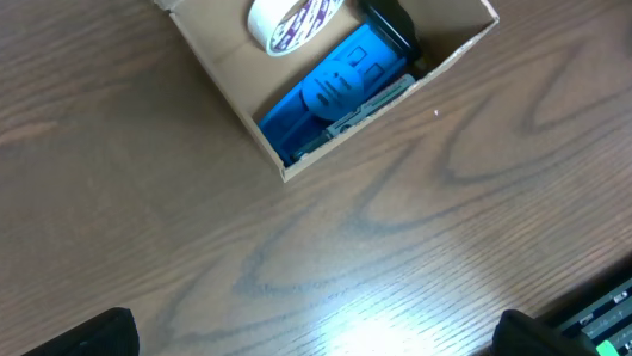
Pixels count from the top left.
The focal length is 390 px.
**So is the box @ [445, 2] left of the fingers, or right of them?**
right

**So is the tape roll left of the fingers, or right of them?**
left

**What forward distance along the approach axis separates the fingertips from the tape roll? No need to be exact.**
around 0.30 metres

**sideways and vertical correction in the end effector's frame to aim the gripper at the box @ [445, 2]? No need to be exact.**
0.11 metres to the right, 0.07 metres up

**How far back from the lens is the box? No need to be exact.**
around 0.30 metres

